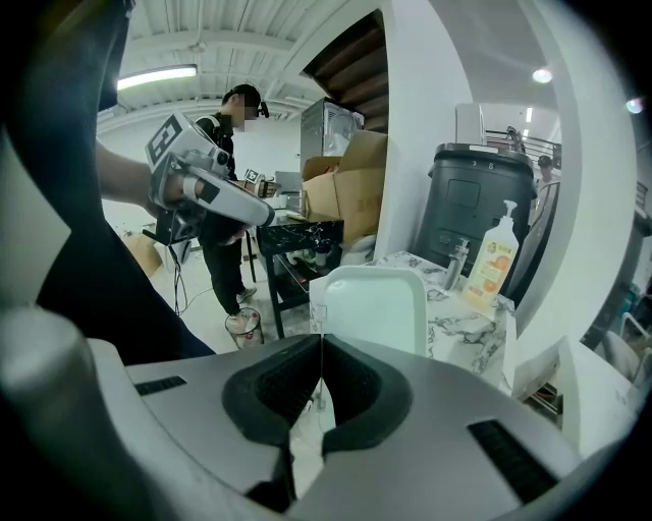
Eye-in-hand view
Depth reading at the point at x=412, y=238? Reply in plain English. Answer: That's 112.2 centimetres.
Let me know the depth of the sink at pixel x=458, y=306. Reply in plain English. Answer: 36.8 centimetres, roughly.
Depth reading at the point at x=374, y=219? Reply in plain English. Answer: 109.0 centimetres or so.
